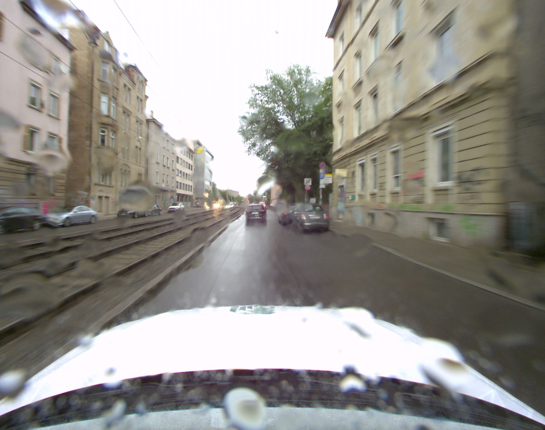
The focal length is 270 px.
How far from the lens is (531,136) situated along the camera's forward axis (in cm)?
787

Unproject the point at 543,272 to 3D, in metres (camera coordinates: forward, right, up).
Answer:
(6.07, 5.37, -1.11)

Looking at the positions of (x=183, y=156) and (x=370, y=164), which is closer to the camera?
(x=370, y=164)

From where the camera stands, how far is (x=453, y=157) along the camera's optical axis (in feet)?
30.0

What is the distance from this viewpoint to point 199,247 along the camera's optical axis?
8772 mm

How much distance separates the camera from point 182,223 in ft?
62.9

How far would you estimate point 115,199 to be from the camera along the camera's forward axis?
3105 centimetres

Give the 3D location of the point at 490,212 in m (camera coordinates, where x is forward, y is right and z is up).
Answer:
(7.81, 5.69, 0.09)

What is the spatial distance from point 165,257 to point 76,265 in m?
2.13

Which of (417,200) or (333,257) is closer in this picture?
(333,257)

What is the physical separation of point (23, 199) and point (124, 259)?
17.6 metres

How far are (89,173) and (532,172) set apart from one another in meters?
31.1

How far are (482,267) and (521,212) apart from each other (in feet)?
8.96

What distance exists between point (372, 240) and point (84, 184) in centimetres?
2748

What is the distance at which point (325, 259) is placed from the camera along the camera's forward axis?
758cm

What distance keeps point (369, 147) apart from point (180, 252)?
11673 mm

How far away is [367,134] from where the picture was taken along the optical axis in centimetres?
1567

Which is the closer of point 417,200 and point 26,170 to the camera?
point 417,200

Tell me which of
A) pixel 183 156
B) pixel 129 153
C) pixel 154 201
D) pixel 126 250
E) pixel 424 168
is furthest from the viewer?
pixel 183 156

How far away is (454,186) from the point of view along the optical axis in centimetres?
911

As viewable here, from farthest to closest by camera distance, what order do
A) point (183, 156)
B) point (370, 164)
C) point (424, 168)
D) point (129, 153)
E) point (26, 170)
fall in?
point (183, 156)
point (129, 153)
point (26, 170)
point (370, 164)
point (424, 168)

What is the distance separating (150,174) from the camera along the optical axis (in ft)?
138

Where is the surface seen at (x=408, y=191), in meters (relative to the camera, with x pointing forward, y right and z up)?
(11.63, 5.41, 0.96)
